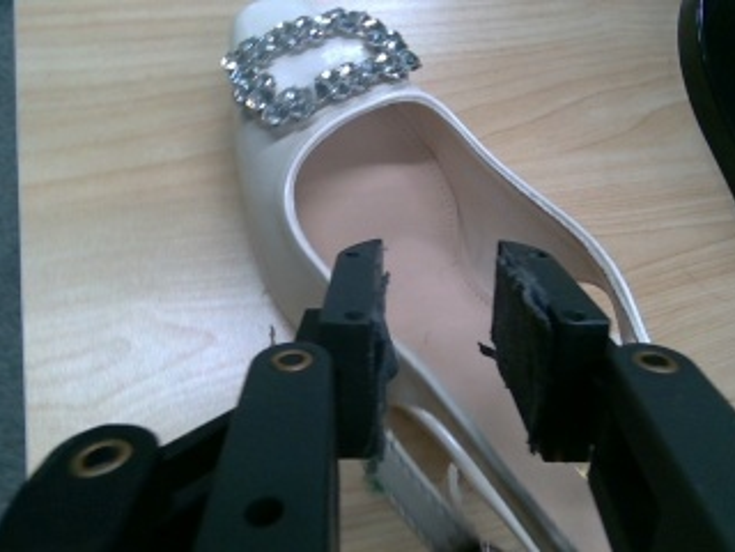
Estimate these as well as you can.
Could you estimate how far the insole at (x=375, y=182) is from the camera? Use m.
0.194m
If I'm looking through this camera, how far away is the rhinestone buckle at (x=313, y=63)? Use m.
0.165m
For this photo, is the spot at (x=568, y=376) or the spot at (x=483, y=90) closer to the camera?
The spot at (x=568, y=376)
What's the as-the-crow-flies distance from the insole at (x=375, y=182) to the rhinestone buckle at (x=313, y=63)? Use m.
0.049m
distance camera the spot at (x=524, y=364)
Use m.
0.092m
